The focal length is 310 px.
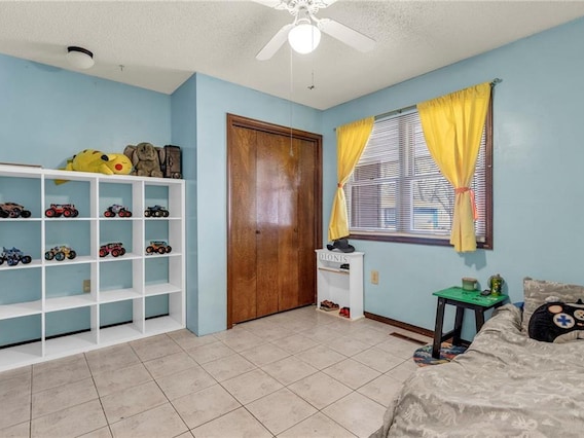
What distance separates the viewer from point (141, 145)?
3.22 metres

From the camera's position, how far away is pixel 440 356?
260cm

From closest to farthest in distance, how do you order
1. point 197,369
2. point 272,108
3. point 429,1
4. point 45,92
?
point 429,1, point 197,369, point 45,92, point 272,108

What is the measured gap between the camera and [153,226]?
3.54 m

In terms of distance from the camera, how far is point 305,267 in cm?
412

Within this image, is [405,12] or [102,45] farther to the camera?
[102,45]

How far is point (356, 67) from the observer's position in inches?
117

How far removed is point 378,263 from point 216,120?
7.90 ft

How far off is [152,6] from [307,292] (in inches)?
134

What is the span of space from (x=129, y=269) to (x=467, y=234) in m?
3.45

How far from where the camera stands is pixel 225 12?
2173 millimetres

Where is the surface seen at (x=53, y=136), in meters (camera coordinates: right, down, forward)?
(-2.31, -0.80, 2.99)

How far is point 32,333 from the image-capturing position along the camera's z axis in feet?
9.52

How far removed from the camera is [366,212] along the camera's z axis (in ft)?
12.2

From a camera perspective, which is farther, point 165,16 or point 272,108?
point 272,108

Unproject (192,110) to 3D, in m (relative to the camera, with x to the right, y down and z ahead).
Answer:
(-1.04, -1.14, 3.22)

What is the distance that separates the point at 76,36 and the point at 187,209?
67.2 inches

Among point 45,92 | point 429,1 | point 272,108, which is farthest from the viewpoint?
point 272,108

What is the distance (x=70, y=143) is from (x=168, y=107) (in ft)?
3.66

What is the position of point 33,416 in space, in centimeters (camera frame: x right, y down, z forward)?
(-157, 121, 188)

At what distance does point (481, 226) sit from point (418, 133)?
114 centimetres

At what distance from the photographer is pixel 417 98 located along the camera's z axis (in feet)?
10.4

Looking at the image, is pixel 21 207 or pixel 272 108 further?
pixel 272 108
